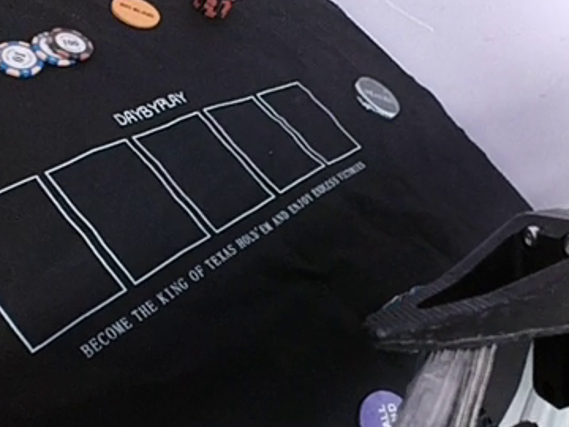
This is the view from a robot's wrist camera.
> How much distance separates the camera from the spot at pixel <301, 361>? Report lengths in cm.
It's about 33.2 centimetres away.
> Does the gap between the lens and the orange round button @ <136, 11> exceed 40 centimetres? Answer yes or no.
Yes
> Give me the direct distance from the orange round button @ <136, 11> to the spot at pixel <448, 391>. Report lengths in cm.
Around 46.9 centimetres.
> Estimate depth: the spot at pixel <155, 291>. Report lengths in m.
It's roughly 0.310 metres from the lens.
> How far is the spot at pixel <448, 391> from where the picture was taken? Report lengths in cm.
I'd estimate 10.7 centimetres.
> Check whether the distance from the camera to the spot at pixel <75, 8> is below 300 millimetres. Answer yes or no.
No
